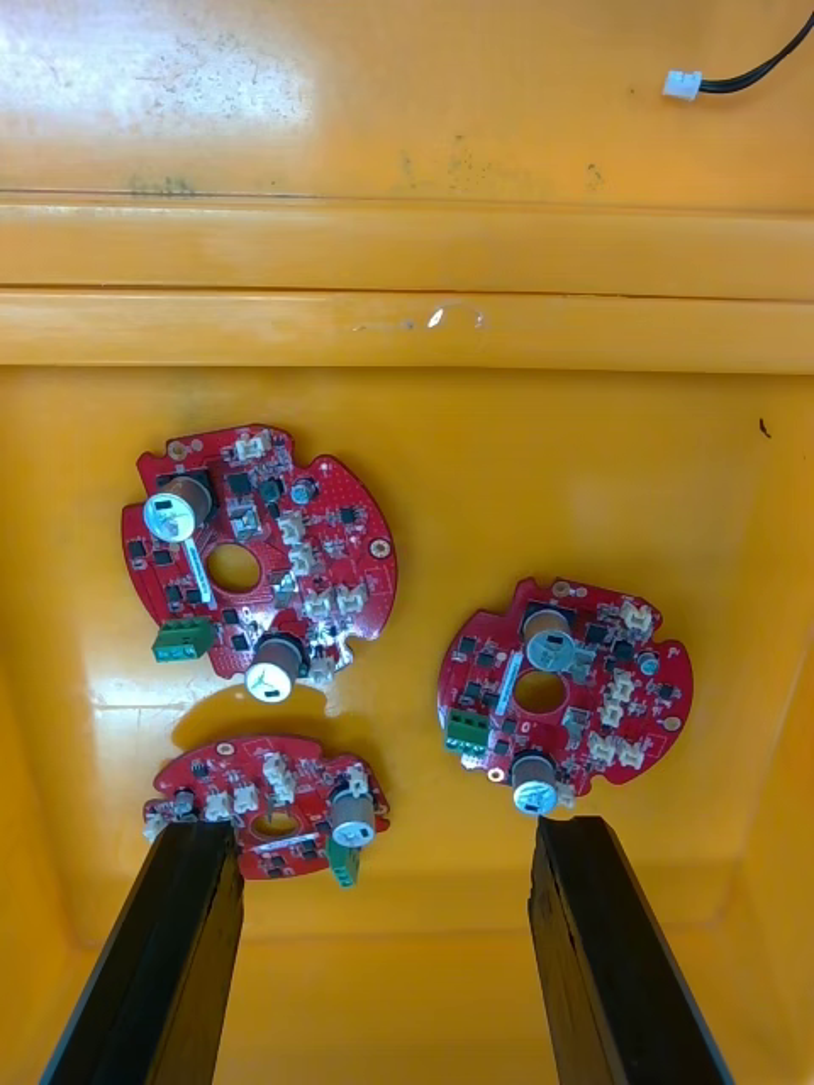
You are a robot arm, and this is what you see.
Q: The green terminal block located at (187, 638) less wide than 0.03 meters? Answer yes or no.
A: Yes.
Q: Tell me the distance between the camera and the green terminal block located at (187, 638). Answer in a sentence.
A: From where the picture was taken, the green terminal block located at (187, 638) is about 0.221 meters away.
